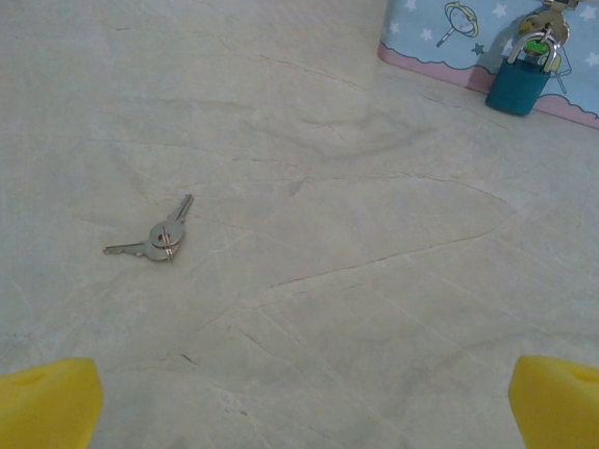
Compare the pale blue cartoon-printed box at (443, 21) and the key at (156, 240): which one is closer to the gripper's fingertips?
the key
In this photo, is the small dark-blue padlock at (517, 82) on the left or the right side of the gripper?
right
